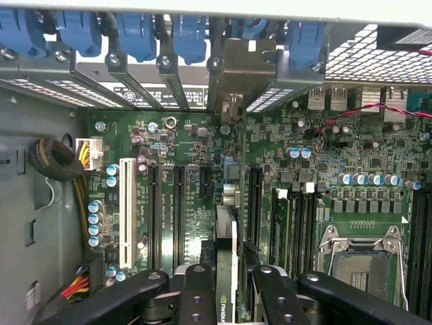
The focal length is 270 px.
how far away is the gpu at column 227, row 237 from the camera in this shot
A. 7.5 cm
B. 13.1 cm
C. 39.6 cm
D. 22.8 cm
B

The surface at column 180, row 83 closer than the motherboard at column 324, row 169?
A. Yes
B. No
A

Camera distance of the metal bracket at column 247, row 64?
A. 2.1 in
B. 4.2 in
B

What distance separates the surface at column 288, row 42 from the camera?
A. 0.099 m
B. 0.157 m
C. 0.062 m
A

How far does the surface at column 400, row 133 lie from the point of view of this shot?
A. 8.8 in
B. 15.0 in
A

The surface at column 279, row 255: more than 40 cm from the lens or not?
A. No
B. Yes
A

